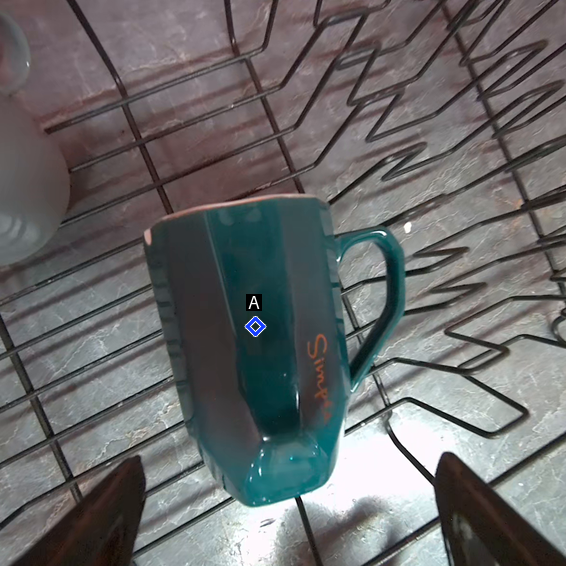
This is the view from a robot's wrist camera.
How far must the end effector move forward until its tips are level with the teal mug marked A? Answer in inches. About 1.5 inches.
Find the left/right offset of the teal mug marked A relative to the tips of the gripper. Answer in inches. Left by 0.4 inches.
